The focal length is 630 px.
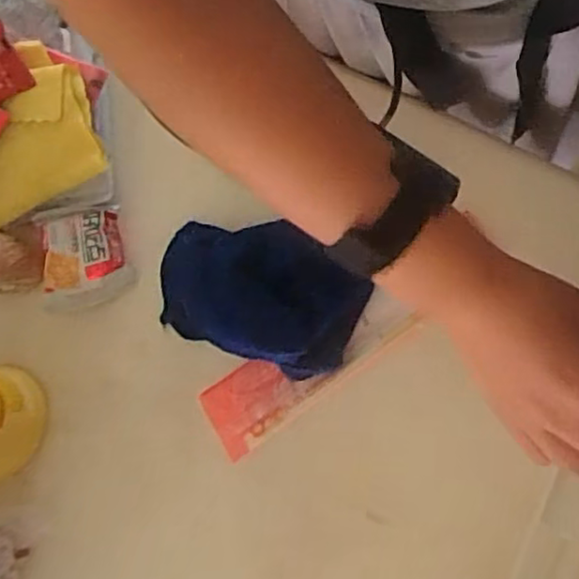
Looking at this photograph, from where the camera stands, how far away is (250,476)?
0.56 m

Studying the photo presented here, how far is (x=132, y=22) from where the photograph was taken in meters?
0.26

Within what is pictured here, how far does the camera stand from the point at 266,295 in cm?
50.6

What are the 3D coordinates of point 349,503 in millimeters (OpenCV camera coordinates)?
(53, 152, 532)

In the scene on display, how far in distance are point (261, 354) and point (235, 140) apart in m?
0.24

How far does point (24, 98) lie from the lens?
1.780 feet

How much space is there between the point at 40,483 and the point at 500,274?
42.1 centimetres

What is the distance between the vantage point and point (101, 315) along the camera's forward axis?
0.57 meters

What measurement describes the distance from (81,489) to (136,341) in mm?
117

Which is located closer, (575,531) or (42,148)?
(575,531)

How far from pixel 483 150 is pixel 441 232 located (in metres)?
0.23

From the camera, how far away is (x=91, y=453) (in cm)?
59.1

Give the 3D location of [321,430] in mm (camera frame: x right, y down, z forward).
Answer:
(32, 103, 546)

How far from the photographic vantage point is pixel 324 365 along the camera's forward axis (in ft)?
1.70

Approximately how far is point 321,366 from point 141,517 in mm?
186

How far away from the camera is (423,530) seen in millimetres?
503

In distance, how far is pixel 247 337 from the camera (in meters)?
0.51

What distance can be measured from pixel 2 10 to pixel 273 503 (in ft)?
1.51

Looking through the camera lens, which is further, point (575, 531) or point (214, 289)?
point (214, 289)

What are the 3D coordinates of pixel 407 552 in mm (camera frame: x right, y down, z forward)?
(92, 180, 507)
